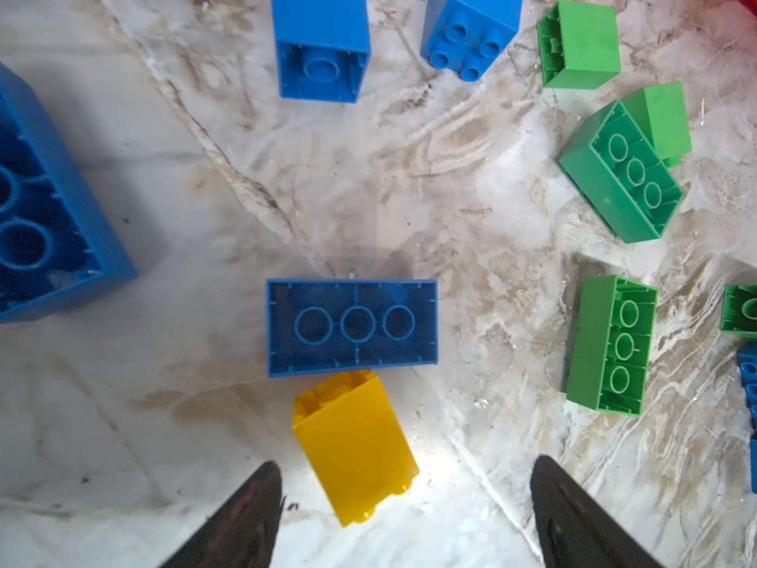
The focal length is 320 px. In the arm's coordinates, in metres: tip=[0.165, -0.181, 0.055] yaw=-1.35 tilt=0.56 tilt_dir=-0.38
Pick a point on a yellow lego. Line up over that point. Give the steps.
Yellow lego: pixel (355, 448)
Spot straight below the gripper: (383, 453)
Error right in the image ≈ -0.010 m
Error up in the image ≈ 0.003 m
Image right, in the arm's axes = (cos(yaw), sin(yaw)) = (cos(-1.35), sin(-1.35)) = (0.219, -0.976)
Image up, in the arm's axes = (-sin(yaw), cos(yaw)) = (0.976, 0.219)
Move = error right × image right + error up × image up = -0.010 × (0.219, -0.976) + 0.003 × (0.976, 0.219) = (0.001, 0.010) m
Goal = tip + move = (0.165, -0.181) + (0.001, 0.010) = (0.166, -0.171) m
Length of the move = √(0.001² + 0.010²) = 0.010 m
Lined up already (within 0.02 m)? 0.010 < 0.02, so yes
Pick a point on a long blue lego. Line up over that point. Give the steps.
Long blue lego: pixel (353, 327)
Spot straight below the gripper: (383, 453)
Error right in the image ≈ -0.008 m
Error up in the image ≈ 0.042 m
Image right, in the arm's axes = (cos(yaw), sin(yaw)) = (cos(-1.35), sin(-1.35)) = (0.219, -0.976)
Image up, in the arm's axes = (-sin(yaw), cos(yaw)) = (0.976, 0.219)
Move = error right × image right + error up × image up = -0.008 × (0.219, -0.976) + 0.042 × (0.976, 0.219) = (0.039, 0.017) m
Goal = tip + move = (0.165, -0.181) + (0.039, 0.017) = (0.204, -0.164) m
Length of the move = √(0.039² + 0.017²) = 0.043 m
Lined up already (within 0.02 m)? 0.043 ≥ 0.02, so no
